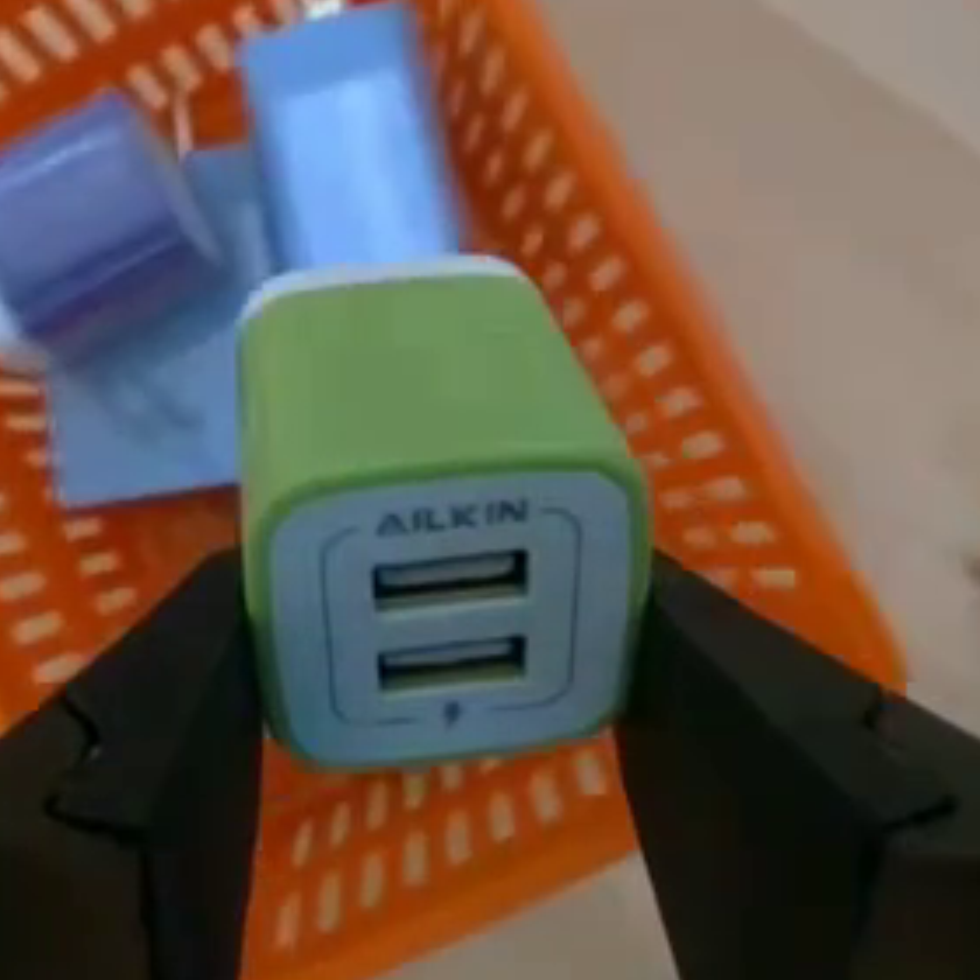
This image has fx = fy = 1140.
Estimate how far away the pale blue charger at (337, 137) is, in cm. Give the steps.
Real size: about 2.7 cm
Opposite edges: (252, 151), (435, 123)
Apparent size = sqrt((435 - 252)^2 + (151 - 123)^2) = 185 px
Distance = focal length * real size / apparent size = 1140 * 2.7 / 185 = 16.6 cm
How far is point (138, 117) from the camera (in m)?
0.16
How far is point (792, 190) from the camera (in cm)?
19.9
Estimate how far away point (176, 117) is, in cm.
19.7
